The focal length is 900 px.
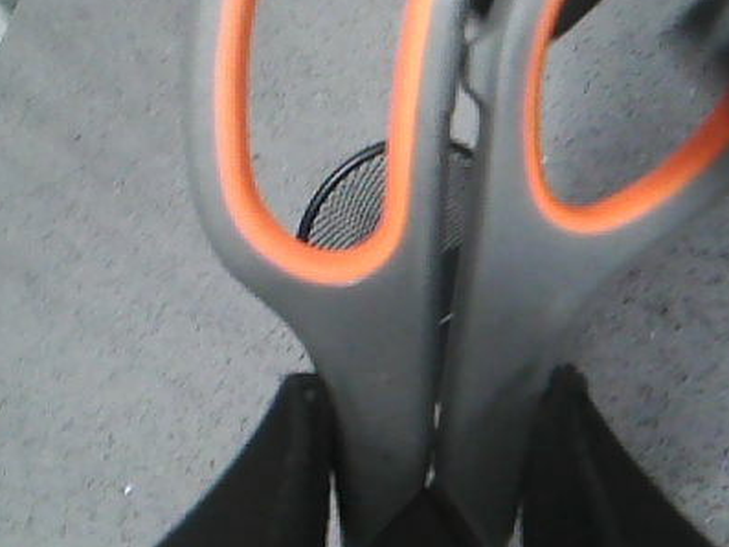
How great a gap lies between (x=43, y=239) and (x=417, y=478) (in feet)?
1.640

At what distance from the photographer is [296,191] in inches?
19.95

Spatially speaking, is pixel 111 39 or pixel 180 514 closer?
pixel 180 514

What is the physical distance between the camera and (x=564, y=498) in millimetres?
92

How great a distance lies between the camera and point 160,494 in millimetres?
460

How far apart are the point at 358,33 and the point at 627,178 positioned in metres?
0.200

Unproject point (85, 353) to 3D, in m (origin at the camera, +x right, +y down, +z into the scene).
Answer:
(-0.152, 0.043, 0.519)

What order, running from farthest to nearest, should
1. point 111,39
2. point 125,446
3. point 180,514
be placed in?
point 111,39 > point 125,446 > point 180,514

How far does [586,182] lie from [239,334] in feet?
0.638

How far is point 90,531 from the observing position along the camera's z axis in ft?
1.535

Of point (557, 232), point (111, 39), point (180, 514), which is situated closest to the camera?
point (557, 232)

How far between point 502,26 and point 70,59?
1.935 ft

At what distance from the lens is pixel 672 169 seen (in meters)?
0.111

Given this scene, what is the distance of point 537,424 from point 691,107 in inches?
14.28

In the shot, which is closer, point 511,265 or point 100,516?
point 511,265

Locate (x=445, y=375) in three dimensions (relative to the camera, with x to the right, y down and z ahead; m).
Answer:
(0.010, 0.013, 0.115)

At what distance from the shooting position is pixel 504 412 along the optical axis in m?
0.113

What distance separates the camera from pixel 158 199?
54.8 cm

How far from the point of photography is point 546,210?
106 millimetres

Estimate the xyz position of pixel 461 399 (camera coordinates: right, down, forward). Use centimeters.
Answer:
(1.2, 1.5, 11.3)

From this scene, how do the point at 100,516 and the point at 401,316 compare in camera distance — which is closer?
the point at 401,316

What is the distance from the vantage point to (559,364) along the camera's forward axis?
116 millimetres

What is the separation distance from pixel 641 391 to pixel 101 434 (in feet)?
0.903
